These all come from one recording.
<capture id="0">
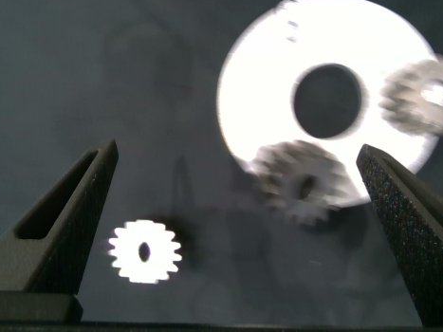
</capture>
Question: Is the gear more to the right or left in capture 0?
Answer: Left

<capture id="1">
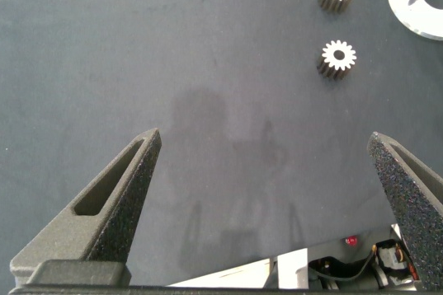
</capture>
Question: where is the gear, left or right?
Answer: Right

